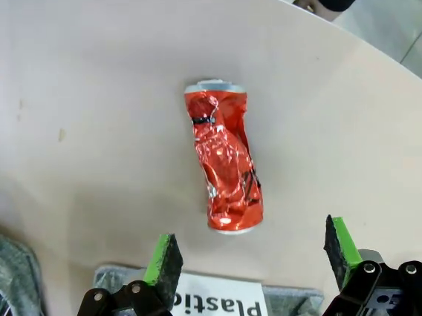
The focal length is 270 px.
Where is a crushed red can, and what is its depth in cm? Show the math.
Position in the image: (223, 168)
Endpoints: (212, 79), (240, 231)
Size in the image = sqrt((240 - 212)^2 + (231 - 79)^2) = 155 px
Physical size: about 12.4 cm
Depth = focal length * physical size / size in the image = 270 * 12.4 / 155 = 21.6 cm
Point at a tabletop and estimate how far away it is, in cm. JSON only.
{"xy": [87, 91], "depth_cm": 21.5}
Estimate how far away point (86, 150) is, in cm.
22.5
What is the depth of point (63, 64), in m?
0.204
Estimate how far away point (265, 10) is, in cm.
23.7
